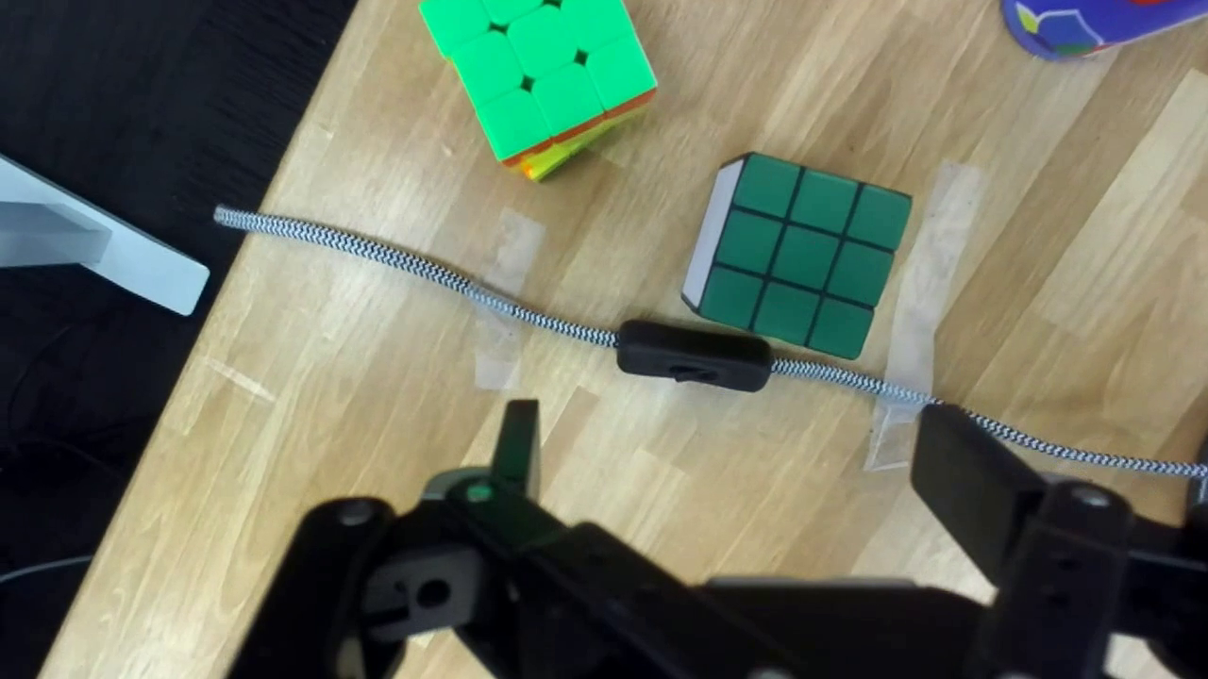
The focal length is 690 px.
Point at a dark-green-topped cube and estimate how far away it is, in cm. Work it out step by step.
Pixel: (803, 227)
Opposite edges: (772, 335), (819, 171)
Span in pixels = sqrt((819 - 772)^2 + (335 - 171)^2) = 171 px
Actual span ≈ 5.3 cm
Depth = focal length * actual span / span in pixels = 690 * 5.3 / 171 = 21.4 cm
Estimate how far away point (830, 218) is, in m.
0.218
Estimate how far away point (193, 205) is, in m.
0.992
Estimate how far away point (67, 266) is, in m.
0.992
